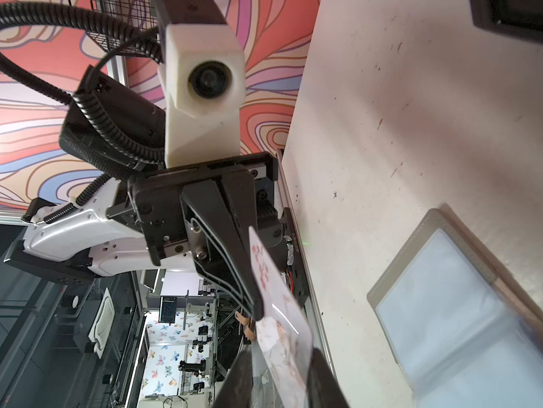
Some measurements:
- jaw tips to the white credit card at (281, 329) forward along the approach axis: 1.1 centimeters
